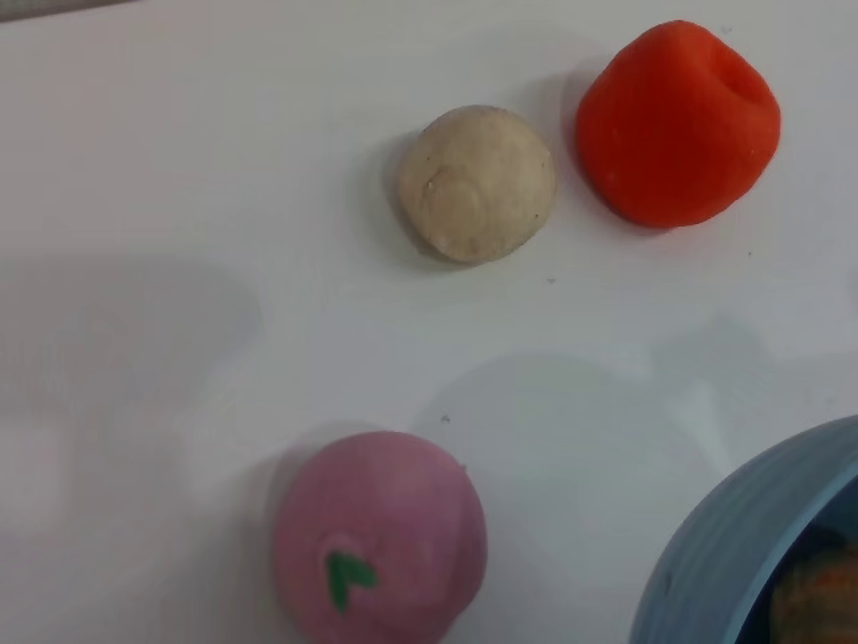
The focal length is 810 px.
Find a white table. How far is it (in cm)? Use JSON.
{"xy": [201, 160], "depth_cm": 29.8}
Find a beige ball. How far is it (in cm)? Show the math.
Position in the image: (475, 181)
Opposite edges: (421, 239), (532, 128)
Size in the image = √((532 − 421)² + (239 − 128)²) = 157 px
Actual size ≈ 5.7 cm
Depth = focal length × actual size / size in the image = 810 × 5.7 / 157 = 29.4 cm
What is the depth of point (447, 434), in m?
0.288
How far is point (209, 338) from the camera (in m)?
0.273
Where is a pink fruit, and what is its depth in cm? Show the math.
Position in the image: (380, 541)
Opposite edges: (272, 538), (485, 538)
Size in the image = 485 − 272 = 213 px
Actual size ≈ 6.1 cm
Depth = focal length × actual size / size in the image = 810 × 6.1 / 213 = 23.2 cm
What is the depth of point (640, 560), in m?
0.295
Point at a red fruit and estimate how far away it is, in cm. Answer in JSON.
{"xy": [681, 121], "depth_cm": 31.9}
